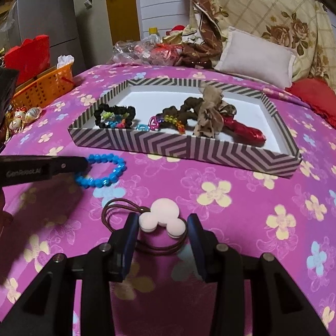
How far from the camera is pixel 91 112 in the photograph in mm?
248

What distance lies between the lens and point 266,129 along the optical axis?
237mm

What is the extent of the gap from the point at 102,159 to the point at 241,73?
2.523ft

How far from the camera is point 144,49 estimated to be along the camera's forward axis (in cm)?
77.0

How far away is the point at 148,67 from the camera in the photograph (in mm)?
632

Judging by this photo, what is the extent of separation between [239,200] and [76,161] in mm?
185

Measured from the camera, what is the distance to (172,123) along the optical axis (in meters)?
0.24

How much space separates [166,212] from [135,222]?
29mm

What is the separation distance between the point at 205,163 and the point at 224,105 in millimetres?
109

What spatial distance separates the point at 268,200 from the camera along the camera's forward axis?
0.15 meters

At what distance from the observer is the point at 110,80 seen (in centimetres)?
49.8

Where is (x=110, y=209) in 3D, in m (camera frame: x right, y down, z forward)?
(-0.059, 0.042, 0.150)

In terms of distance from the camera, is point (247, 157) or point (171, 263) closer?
point (171, 263)

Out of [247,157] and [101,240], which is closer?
[101,240]

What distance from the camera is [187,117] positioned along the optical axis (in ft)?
0.70

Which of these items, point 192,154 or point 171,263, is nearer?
point 171,263

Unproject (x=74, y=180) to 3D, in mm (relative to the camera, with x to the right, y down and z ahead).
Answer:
(-119, 15, 176)
